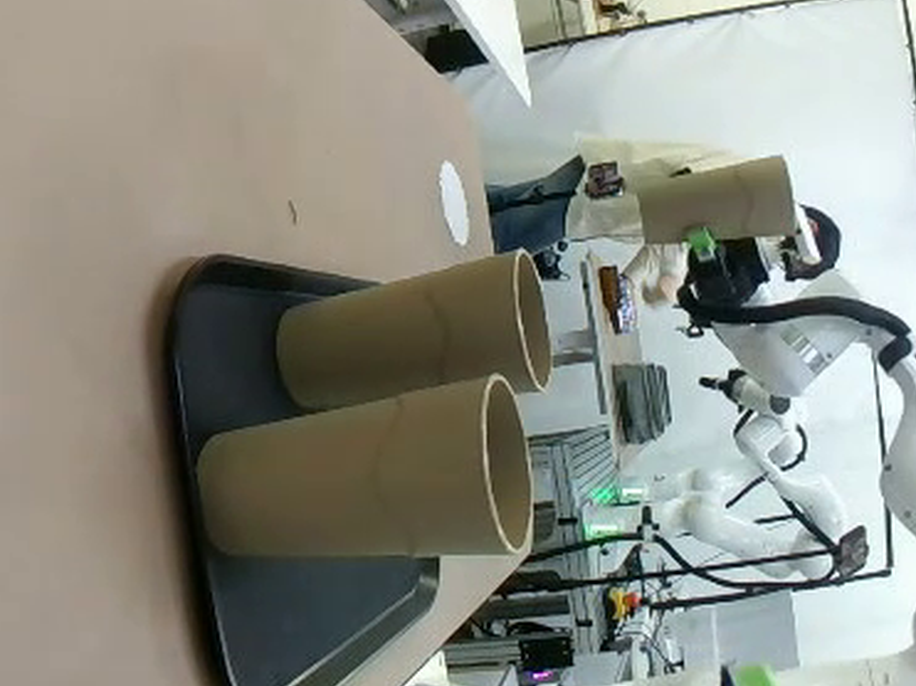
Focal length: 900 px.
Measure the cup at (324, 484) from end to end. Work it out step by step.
Physical span ≈ 16.6 cm
Edge pixels: (200, 499), (526, 462)
Span in the image = √((526 − 200)² + (499 − 462)²) = 328 px
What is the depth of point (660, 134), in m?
3.504
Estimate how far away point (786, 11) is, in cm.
329.9
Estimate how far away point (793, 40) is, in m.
3.313
